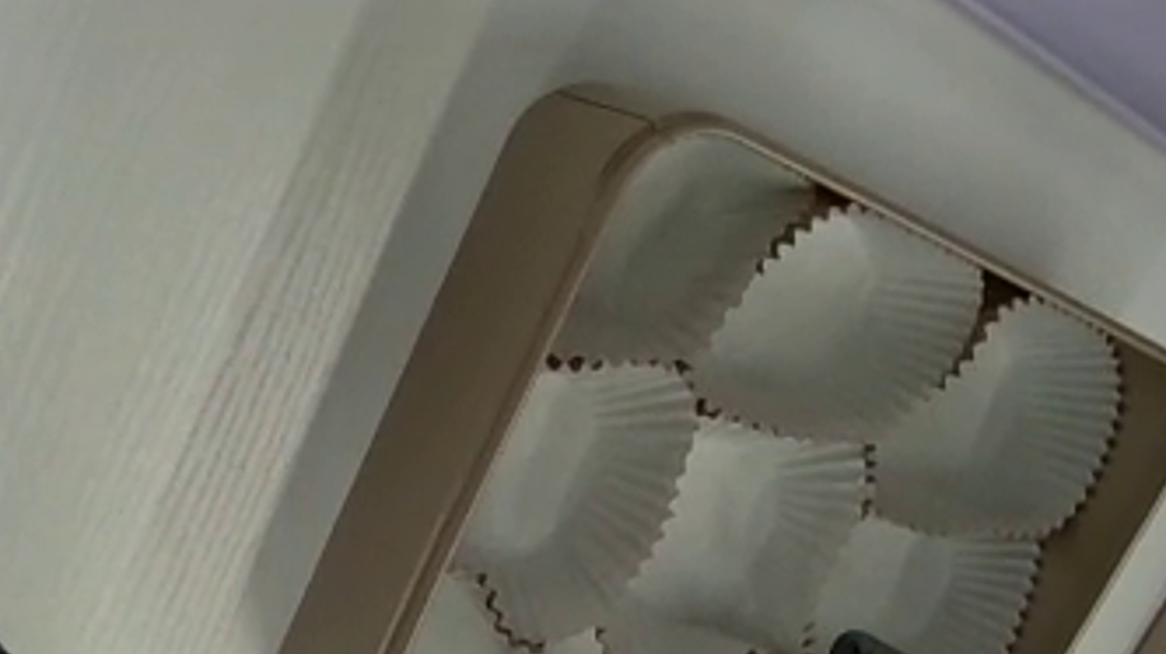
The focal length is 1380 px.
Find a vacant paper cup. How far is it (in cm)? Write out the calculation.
Position in the image: (849, 327)
Opposite edges: (781, 427), (911, 232)
Span in the image = √((911 - 781)² + (427 - 232)²) = 234 px
Actual span ≈ 5.7 cm
Distance from the camera = focal length × actual span / span in the image = 1380 × 5.7 / 234 = 33.6 cm
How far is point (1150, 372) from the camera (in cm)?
35.6
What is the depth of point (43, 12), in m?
0.28
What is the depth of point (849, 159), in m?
0.35
